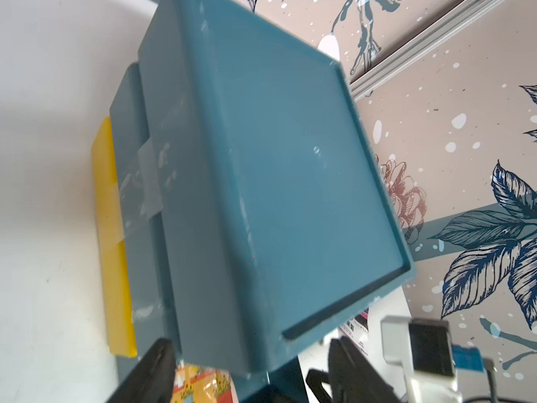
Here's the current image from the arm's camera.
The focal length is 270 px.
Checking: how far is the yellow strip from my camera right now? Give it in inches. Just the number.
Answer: 8.9
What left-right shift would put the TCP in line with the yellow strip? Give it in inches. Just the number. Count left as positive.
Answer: 4.3
